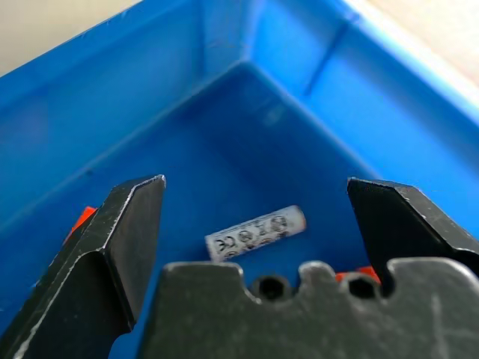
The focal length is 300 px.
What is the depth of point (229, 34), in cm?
18.6
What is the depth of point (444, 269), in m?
0.05
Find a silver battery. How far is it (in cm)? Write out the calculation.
Pixel: (256, 233)
Opposite edges: (208, 251), (303, 216)
Span in the image = √((303 − 208)² + (251 − 216)²) = 101 px
Real span ≈ 6.0 cm
Depth = focal length × real span / span in the image = 300 × 6.0 / 101 = 17.8 cm
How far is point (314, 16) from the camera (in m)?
0.16
